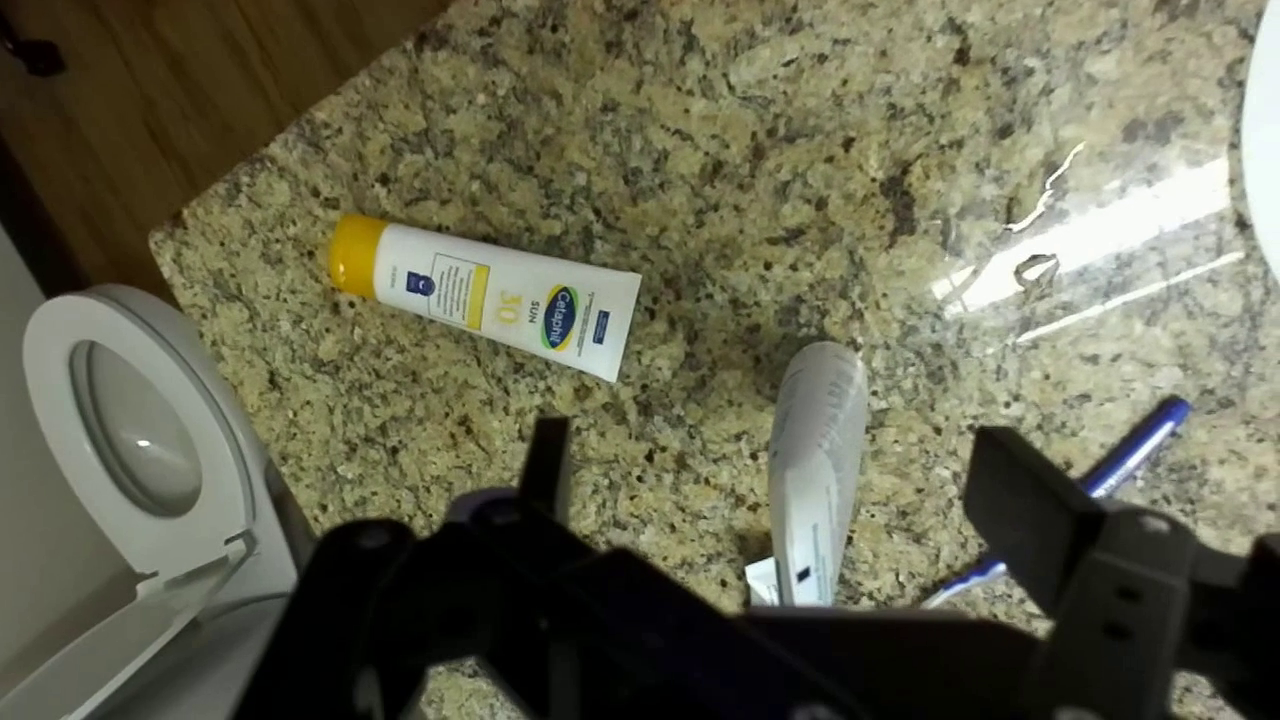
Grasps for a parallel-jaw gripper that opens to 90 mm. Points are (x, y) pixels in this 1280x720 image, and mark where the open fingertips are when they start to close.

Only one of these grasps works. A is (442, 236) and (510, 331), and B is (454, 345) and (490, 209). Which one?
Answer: B

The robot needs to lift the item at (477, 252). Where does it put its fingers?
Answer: [[473, 344], [502, 222]]

